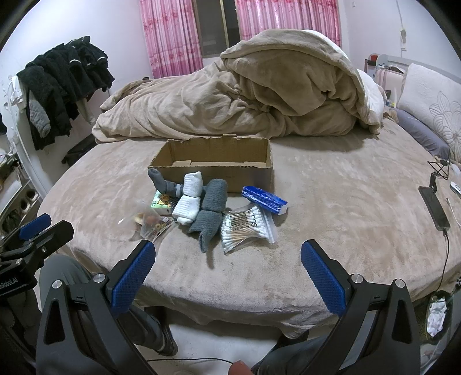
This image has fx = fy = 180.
Q: To reach the white sock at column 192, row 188, which way would the blue packet need to slide across the image, right or left?
[A] left
[B] right
A: [A]
Q: Thinking about the cardboard box at column 215, row 155, would the blue packet need to go farther away from the camera or closer to the camera to end up in the same spot?
[A] farther
[B] closer
A: [A]
Q: With respect to the camera, is the cardboard box at column 215, row 155 moved farther or closer when it's brought to the white sock?
[A] closer
[B] farther
A: [A]
Q: Is the white sock thinner than 1 cm in width?
[A] No
[B] Yes
A: [A]
